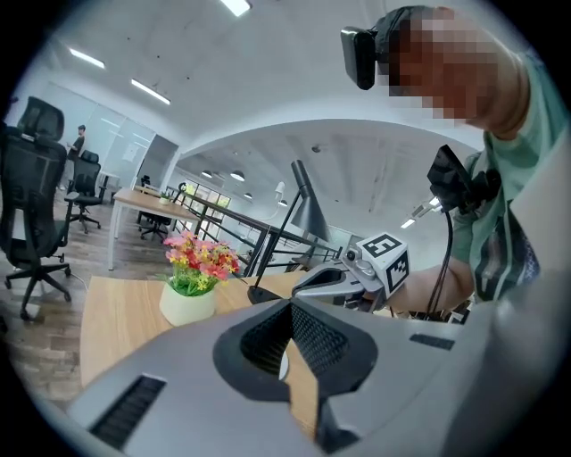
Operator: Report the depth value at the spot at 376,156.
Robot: The camera is 265.8 cm from the spot at 376,156.
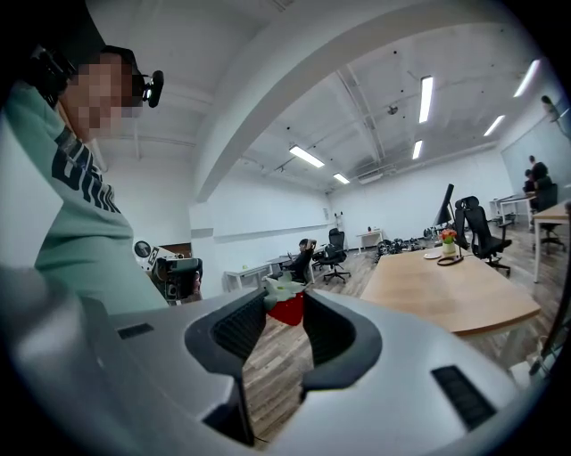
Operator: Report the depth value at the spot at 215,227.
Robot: The camera is 251.9 cm from the spot at 215,227.
